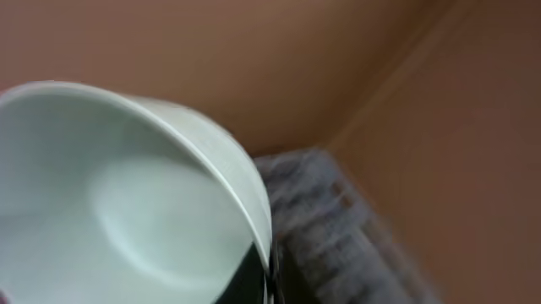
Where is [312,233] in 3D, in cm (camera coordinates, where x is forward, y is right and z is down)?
(49.6, 8.1, 14.9)

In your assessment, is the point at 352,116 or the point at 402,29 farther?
the point at 352,116

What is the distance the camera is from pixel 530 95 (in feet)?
1.29

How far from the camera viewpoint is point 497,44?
1.361 ft

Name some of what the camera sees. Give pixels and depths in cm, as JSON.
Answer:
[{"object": "mint bowl", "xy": [111, 203], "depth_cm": 13.4}]

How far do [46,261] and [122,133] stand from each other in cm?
6.2

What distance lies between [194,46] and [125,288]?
0.769 ft

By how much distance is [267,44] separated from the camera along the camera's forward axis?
330mm

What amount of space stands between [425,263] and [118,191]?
56.4cm

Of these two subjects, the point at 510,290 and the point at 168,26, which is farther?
the point at 510,290

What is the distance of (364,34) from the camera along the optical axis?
40.1cm

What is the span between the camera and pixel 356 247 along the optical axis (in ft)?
1.68

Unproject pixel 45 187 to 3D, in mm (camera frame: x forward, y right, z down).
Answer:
(115, -94, 15)

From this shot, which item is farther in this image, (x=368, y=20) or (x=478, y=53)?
(x=478, y=53)

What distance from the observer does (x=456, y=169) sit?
1.535 feet

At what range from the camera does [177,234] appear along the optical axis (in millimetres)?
137

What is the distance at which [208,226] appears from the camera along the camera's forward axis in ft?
0.45

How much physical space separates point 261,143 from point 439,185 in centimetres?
33.1
